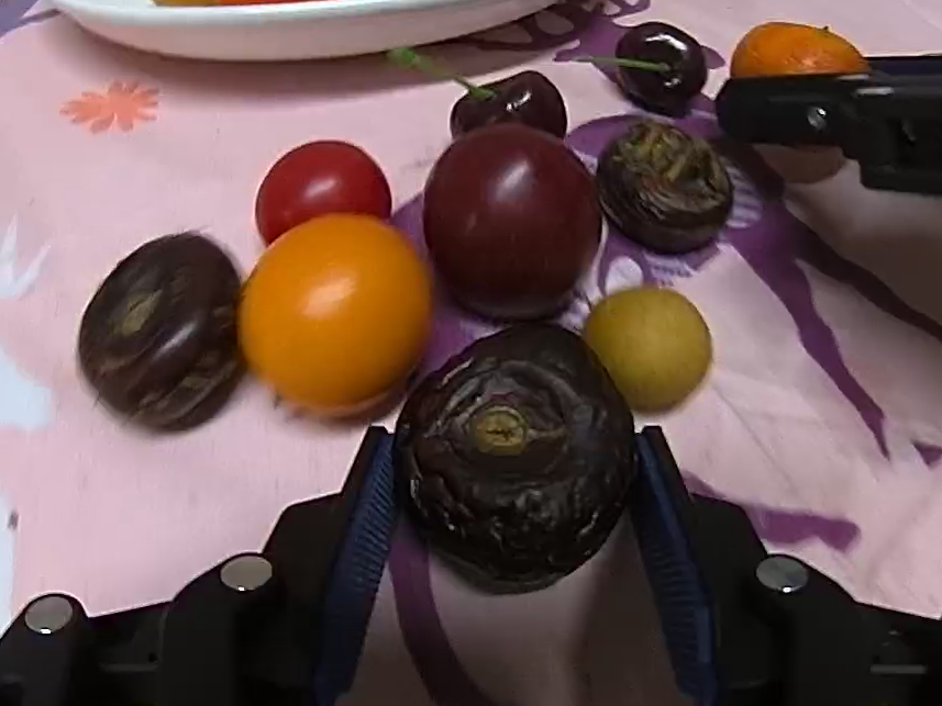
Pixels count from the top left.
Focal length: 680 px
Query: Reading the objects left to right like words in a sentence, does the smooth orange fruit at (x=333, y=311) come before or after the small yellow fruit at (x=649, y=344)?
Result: before
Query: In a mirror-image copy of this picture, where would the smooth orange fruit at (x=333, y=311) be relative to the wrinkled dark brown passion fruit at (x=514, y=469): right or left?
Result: right
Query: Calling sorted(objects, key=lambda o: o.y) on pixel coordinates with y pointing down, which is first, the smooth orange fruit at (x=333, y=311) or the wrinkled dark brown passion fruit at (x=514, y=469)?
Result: the smooth orange fruit
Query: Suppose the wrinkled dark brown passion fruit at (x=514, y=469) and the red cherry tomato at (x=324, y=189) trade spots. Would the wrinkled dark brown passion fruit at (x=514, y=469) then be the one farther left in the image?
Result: yes
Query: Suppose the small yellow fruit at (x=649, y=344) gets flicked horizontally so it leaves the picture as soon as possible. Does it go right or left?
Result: right
